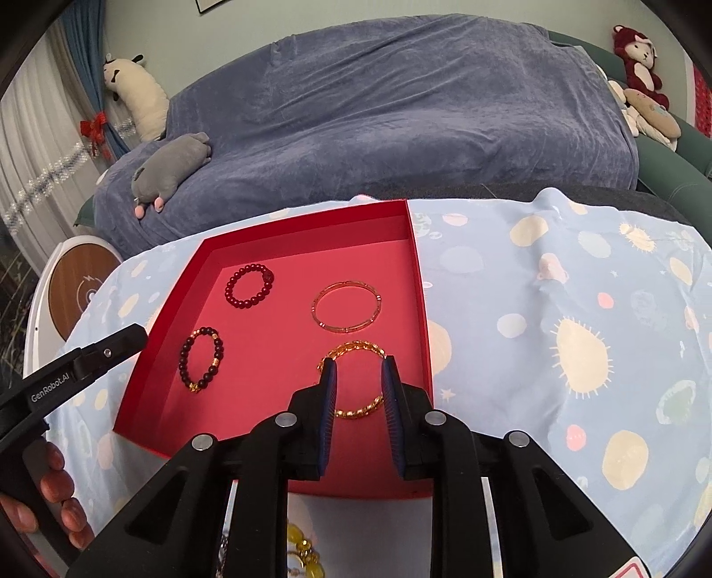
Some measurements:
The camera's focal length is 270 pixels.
Prompt: is the point at (530, 404) closer than 400mm to the camera
(yes/no)
Response: yes

Prompt: is the point at (123, 286) closer than 1000mm to the camera
(yes/no)
Response: yes

Prompt: is the point at (494, 250) closer than 500mm to the camera
(yes/no)
Response: yes

Prompt: is the point at (309, 326) closer than 100mm to the camera
(yes/no)
Response: no

Prompt: is the point at (236, 294) closer than 700mm to the camera
(yes/no)
Response: yes

Prompt: is the point at (200, 337) closer than 500mm to the camera
(yes/no)
Response: yes

